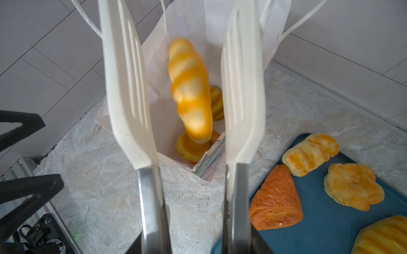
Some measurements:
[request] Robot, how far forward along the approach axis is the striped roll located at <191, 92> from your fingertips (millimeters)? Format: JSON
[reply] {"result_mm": 102}
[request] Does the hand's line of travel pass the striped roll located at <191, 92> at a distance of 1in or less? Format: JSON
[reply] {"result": false}
